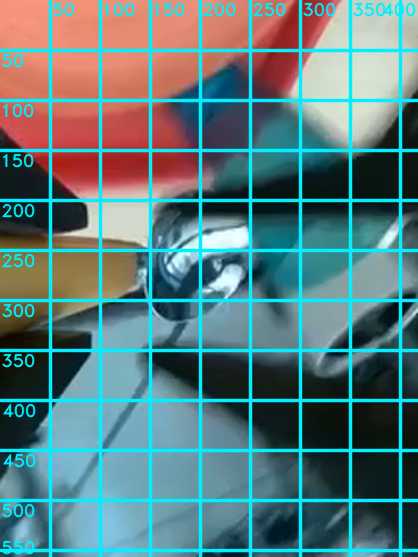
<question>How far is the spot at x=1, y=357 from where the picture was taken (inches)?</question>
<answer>Around 3.2 inches.</answer>
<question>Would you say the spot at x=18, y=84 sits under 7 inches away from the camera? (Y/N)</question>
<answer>N</answer>
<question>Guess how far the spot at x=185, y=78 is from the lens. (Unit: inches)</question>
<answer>Approximately 14.7 inches.</answer>
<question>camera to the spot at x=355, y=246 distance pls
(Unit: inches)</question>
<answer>It's about 15.9 inches away.</answer>
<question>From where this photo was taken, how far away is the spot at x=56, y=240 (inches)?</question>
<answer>It's roughly 3.9 inches from the lens.</answer>
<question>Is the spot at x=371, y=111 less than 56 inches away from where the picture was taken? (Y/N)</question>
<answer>Y</answer>
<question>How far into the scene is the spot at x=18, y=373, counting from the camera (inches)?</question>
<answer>3.1 inches, roughly.</answer>
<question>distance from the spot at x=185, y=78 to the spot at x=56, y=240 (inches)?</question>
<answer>~11.8 inches</answer>
